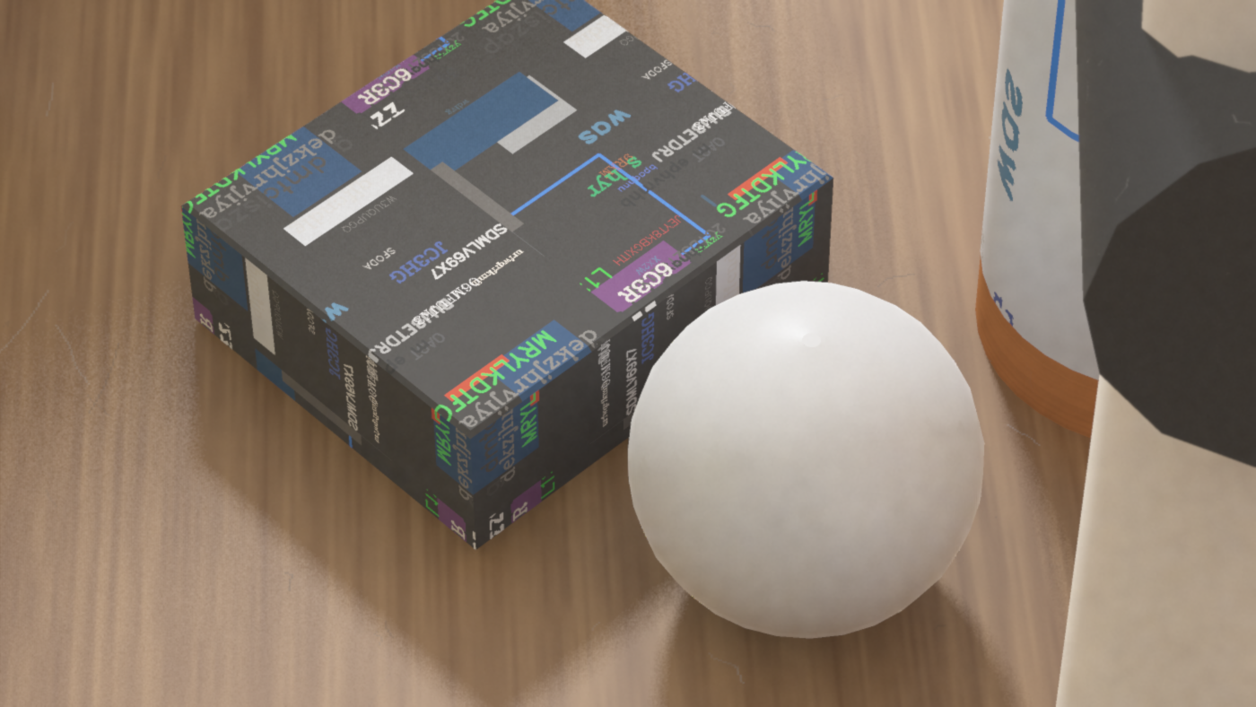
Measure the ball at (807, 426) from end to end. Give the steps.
Real span ≈ 5.6 cm
Edges: (793, 636), (818, 282)
Span in the image = √((818 − 793)² + (636 − 282)²) = 355 px
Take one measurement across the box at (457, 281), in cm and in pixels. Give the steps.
Real span ≈ 9.0 cm
Edges: (297, 402), (712, 91)
Span in the image = √((712 − 297)² + (402 − 91)²) = 519 px
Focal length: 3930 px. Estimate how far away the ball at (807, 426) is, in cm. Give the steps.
Depth = focal length × real span / span in the image = 3930 × 5.6 / 355 = 62.0 cm
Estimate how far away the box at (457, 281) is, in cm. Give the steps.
Depth = focal length × real span / span in the image = 3930 × 9.0 / 519 = 68.2 cm
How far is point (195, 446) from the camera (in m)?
0.67
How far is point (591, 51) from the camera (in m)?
0.69
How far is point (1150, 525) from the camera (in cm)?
46.9
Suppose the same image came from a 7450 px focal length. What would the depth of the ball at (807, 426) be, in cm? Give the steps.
Depth = focal length × real span / span in the image = 7450 × 5.6 / 355 = 117.5 cm
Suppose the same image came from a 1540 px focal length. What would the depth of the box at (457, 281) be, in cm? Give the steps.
Depth = focal length × real span / span in the image = 1540 × 9.0 / 519 = 26.7 cm
